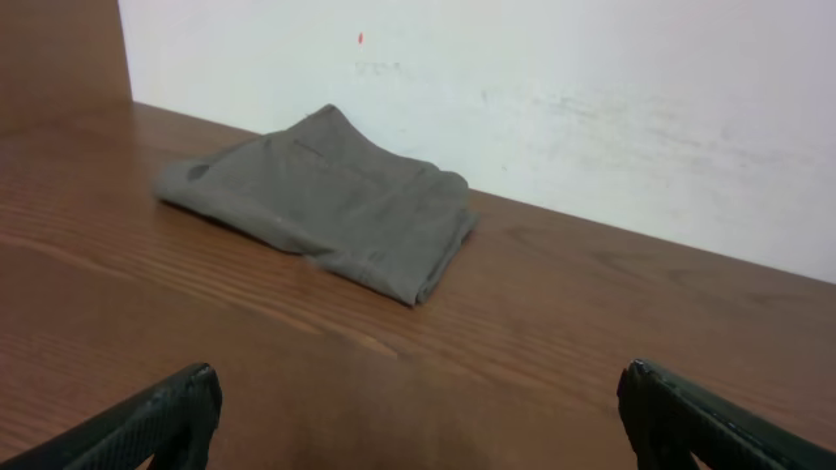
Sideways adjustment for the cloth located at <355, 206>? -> 0.068 m to the left.
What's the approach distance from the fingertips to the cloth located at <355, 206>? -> 0.342 m.
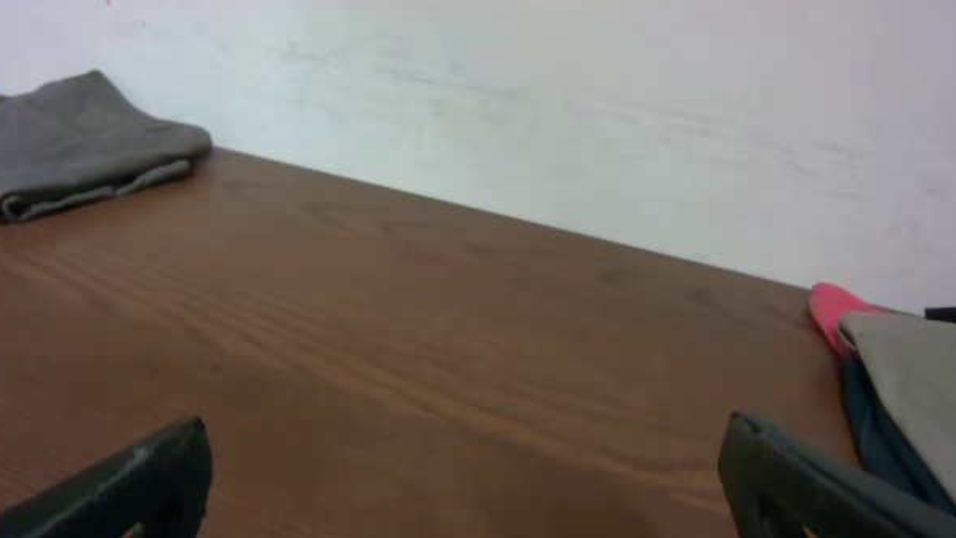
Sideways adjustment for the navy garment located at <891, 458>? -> 0.275 m to the right.
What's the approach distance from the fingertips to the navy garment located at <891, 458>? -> 0.181 m.
